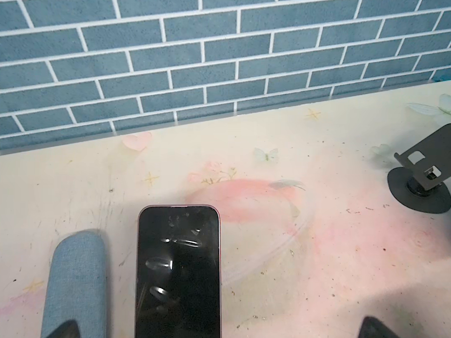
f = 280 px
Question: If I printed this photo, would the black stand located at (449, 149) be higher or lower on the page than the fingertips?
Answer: higher

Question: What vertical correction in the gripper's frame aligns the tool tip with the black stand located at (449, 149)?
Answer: down 1.9 inches

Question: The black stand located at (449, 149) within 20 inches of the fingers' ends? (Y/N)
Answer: Y

